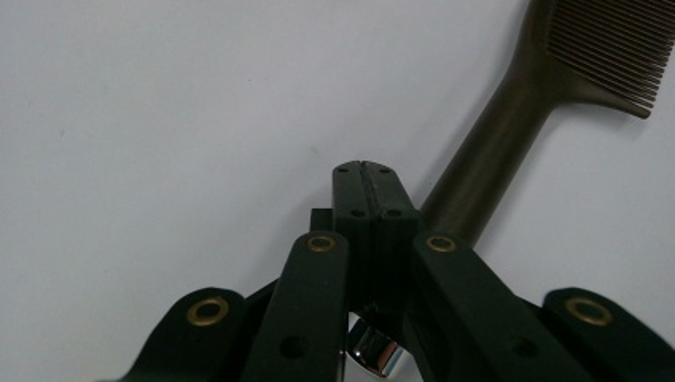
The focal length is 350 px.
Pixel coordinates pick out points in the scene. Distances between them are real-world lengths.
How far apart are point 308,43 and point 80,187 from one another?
107 millimetres

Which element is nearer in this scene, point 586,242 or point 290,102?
point 586,242

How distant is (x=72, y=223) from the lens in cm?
12.8

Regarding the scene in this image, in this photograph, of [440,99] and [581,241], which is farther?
[440,99]

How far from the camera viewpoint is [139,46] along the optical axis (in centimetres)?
15.7

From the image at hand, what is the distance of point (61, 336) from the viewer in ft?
0.372

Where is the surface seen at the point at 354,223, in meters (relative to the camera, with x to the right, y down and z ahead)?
(0.004, 0.008, 0.080)

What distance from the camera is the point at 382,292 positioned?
0.271 feet

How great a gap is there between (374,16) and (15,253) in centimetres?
16.7

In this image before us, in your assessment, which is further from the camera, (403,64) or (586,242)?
(403,64)

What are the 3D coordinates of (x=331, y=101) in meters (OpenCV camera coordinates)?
(-0.002, -0.035, 0.132)

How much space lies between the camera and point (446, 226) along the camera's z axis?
92 millimetres

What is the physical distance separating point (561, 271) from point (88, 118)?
0.185 m

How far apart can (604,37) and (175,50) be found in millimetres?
162

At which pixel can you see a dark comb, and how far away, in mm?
(495,152), 111 mm

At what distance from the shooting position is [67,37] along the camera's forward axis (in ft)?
0.546

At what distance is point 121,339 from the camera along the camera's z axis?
11.1 centimetres

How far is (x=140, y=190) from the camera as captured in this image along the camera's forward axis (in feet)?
0.424
